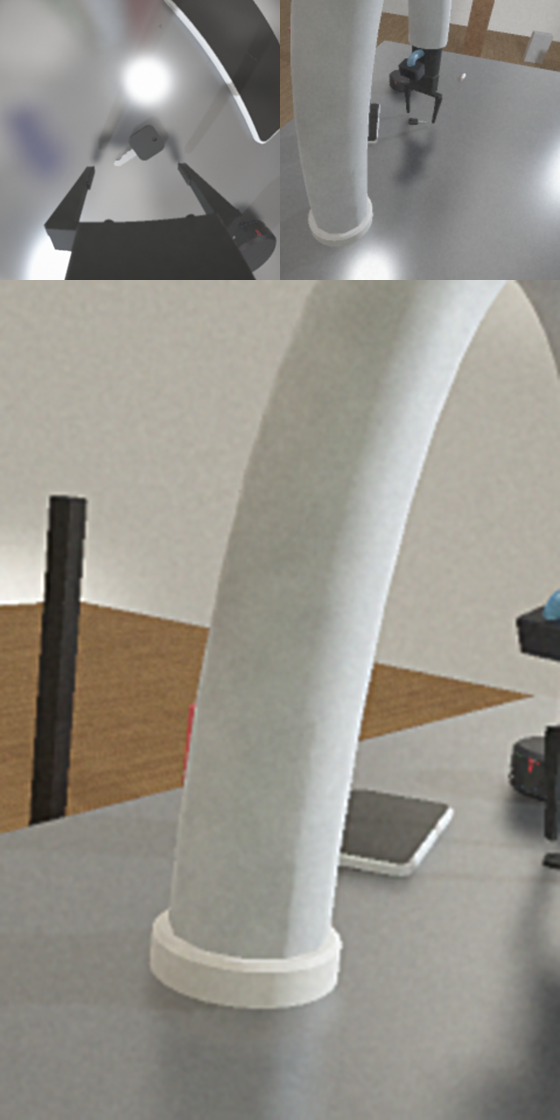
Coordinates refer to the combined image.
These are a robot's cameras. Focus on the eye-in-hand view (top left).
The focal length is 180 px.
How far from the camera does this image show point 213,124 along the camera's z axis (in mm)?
144

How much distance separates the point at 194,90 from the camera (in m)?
0.135

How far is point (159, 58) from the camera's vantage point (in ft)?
0.418

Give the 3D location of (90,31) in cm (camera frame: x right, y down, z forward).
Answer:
(-3.5, -8.2, 11.8)

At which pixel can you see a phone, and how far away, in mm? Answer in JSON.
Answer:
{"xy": [240, 51], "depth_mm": 120}

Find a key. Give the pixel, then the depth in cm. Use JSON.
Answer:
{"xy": [142, 145], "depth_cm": 14.2}

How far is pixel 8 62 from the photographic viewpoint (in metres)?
0.118

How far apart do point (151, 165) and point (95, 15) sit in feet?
0.423

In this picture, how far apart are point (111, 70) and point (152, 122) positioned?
5.0 cm

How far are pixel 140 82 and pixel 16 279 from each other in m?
0.373

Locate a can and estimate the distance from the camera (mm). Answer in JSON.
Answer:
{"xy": [254, 242], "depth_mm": 147}

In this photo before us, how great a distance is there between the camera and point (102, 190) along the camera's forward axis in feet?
0.511

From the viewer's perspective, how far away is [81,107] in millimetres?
134

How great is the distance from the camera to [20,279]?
0.670 feet

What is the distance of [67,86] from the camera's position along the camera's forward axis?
0.129 metres

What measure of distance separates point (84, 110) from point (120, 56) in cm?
4.9

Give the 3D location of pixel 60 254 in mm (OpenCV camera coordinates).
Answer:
(-97, 143, 181)
